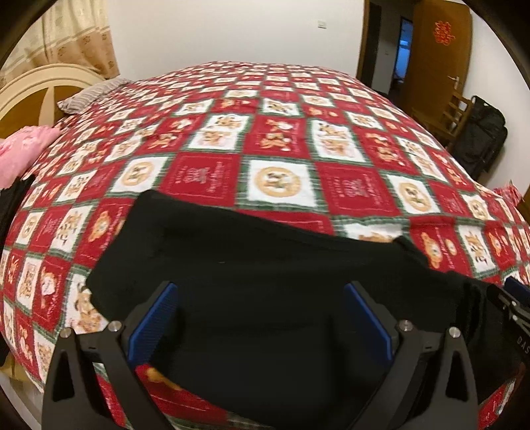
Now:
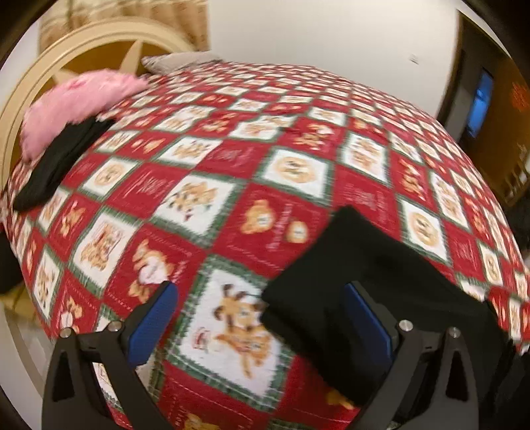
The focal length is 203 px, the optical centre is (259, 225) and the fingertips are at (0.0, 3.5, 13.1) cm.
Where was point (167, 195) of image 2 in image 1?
[57, 230]
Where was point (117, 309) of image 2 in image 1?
[38, 321]
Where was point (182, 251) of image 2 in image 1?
[59, 268]
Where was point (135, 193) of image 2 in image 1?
[42, 235]
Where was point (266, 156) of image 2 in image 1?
[120, 170]
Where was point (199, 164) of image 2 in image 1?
[78, 196]
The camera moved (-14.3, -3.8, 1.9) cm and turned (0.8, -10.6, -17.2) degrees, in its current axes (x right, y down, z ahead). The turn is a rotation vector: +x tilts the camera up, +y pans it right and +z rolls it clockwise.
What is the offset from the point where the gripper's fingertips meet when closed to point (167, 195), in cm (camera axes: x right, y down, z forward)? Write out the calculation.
In image 1: (57, 230)
Lens distortion: too large to triangulate
Depth by eye ≈ 21.9 cm
Right of the camera ≈ -10.8 cm
Down from the camera ≈ -3.5 cm
From the fingertips = (right, down, depth) − fingertips = (-10.8, -3.5, 21.9) − (0.0, 3.5, 13.1) = (-10.8, -7.0, 8.8) cm
Between the fingers? no
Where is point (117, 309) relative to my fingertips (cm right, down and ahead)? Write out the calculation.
In image 1: (38, 321)
Lens distortion: too large to triangulate
Depth by eye ≈ 13.8 cm
Right of the camera ≈ -12.7 cm
Down from the camera ≈ 7.6 cm
From the fingertips = (right, down, depth) − fingertips = (-12.7, 7.6, 13.8) − (0.0, 3.5, 13.1) = (-12.7, 4.1, 0.7) cm
Between the fingers? no
